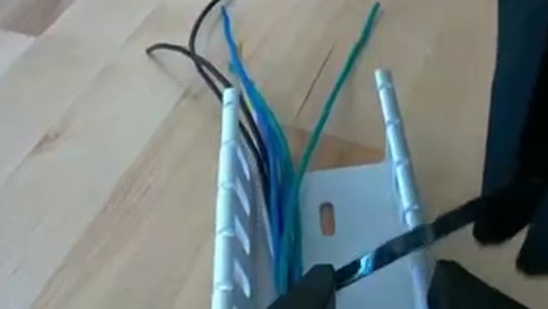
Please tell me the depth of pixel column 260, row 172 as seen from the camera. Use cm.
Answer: 20.0 cm
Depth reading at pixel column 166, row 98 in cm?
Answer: 23.8 cm
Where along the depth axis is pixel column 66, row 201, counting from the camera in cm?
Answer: 21.1 cm
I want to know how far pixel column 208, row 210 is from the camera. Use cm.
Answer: 19.6 cm
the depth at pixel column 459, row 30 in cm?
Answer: 23.5 cm
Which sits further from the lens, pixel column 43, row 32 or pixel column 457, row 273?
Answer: pixel column 43, row 32
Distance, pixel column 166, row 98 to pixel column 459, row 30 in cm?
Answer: 13.8 cm
